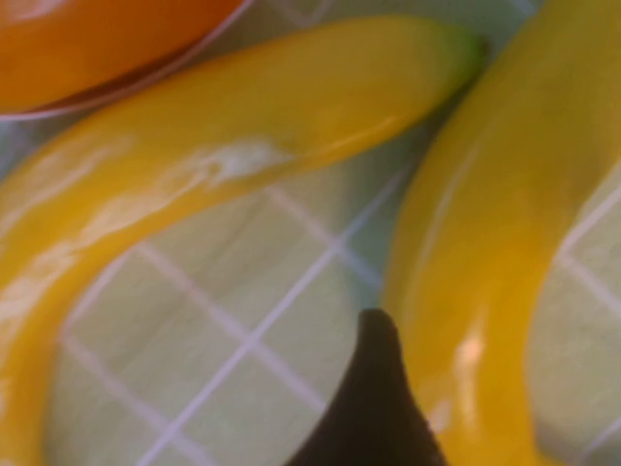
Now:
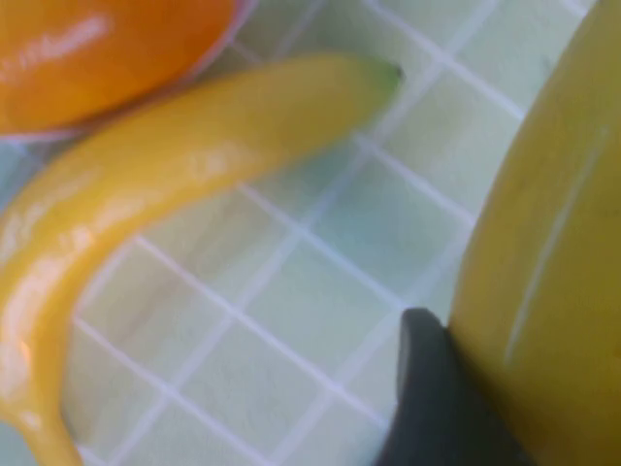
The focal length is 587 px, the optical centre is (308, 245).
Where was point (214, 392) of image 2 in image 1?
[226, 430]
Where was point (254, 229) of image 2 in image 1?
[280, 241]
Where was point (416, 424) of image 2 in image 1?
on the gripper
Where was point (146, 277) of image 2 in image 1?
[146, 291]
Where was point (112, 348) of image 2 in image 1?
[105, 371]
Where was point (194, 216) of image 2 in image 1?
[206, 221]
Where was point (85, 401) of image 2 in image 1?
[75, 430]
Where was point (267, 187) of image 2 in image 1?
[297, 191]
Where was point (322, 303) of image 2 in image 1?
hidden
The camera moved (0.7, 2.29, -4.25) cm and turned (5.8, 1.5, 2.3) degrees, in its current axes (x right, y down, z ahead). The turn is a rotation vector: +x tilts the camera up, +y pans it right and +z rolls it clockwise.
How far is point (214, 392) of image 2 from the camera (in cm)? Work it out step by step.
Same point in image 1: (226, 430)
Lens distortion: small
Corrected for the turn = (226, 430) rotated by (-5.8, -1.5, -2.3) degrees = (216, 502)
Parallax in y = 502 − 392 = 110 px
Pixels from centre = 502 − 245 = 257 px
Depth = (focal length × move down − pixels from centre × move ahead) / parallax = (587 × 2.29 − 257 × (-4.25)) / 110 = (1344.23 − (-1092.25)) / 110 = 2436.48 / 110 = 22.1 cm
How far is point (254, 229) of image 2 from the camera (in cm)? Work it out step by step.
Same point in image 1: (280, 241)
Lens distortion: small
Corrected for the turn = (280, 241) rotated by (-5.8, -1.5, -2.3) degrees = (265, 302)
Parallax in y = 302 − 229 = 73 px
Pixels from centre = 302 − 245 = 57 px
Depth = (focal length × move down − pixels from centre × move ahead) / parallax = (587 × 2.29 − 57 × (-4.25)) / 73 = (1344.23 − (-242.25)) / 73 = 1586.48 / 73 = 21.7 cm
